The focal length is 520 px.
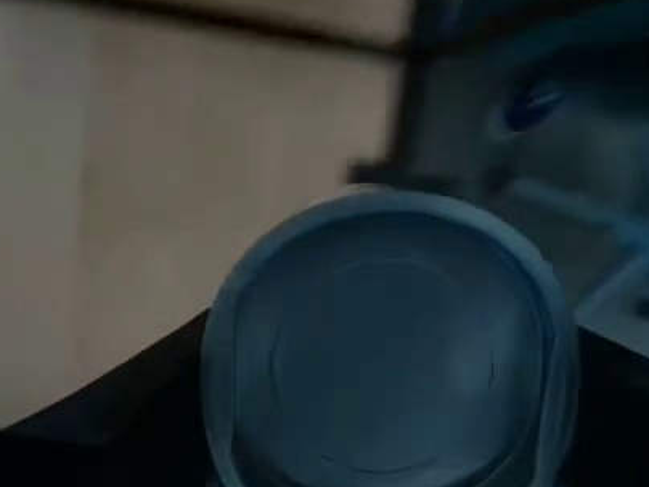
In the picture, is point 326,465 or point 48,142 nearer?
point 326,465

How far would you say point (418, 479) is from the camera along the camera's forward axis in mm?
91

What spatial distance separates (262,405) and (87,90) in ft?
0.656

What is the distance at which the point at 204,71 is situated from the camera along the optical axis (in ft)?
0.811

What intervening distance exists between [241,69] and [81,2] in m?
0.074

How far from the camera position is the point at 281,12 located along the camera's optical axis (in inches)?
9.85

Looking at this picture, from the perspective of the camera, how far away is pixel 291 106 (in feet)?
0.856

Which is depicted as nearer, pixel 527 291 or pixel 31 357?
pixel 527 291

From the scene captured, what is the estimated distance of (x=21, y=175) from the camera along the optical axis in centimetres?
23.5

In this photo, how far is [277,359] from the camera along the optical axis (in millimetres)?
89

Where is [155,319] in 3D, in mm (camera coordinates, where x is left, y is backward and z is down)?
(84, -262, 38)

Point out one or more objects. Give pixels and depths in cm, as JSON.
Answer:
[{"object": "grey-blue-topped can", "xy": [381, 352], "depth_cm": 8.9}]

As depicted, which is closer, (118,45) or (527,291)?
(527,291)

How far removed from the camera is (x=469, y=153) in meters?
0.284

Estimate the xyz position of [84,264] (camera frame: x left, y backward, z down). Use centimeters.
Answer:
(11.4, -24.9, 1.0)

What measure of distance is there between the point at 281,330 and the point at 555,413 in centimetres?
4.8

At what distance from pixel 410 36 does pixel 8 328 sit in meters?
0.243

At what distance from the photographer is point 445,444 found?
9.1cm
